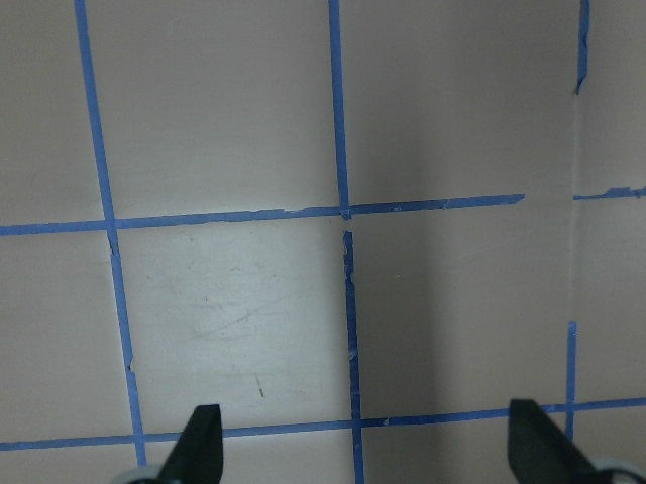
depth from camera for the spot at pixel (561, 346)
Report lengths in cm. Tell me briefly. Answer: The camera is separated from the spot at pixel (561, 346) by 51.4 cm.
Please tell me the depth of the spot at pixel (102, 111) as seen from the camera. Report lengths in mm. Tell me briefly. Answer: The spot at pixel (102, 111) appears at a camera distance of 458 mm.
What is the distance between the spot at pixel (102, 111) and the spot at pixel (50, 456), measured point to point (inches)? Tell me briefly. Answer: Straight-line distance, the spot at pixel (102, 111) to the spot at pixel (50, 456): 15.0 in.
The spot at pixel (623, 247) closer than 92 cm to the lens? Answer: yes
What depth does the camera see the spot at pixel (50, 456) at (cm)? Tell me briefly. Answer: Measured from the camera, the spot at pixel (50, 456) is 51.8 cm away.
